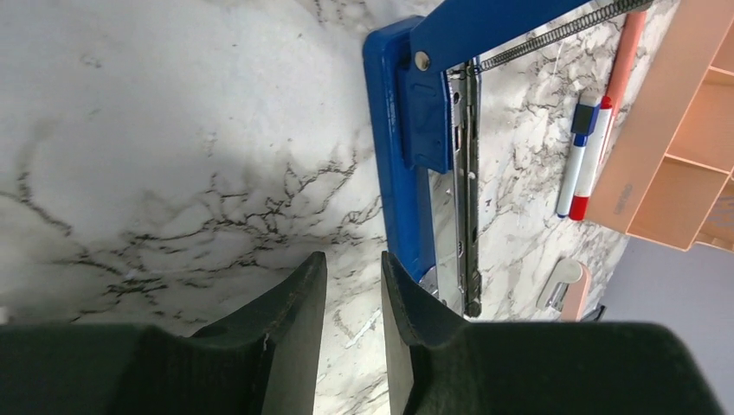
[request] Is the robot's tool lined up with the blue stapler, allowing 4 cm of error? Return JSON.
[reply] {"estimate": false}
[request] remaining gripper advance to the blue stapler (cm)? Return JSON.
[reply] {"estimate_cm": 2.9}
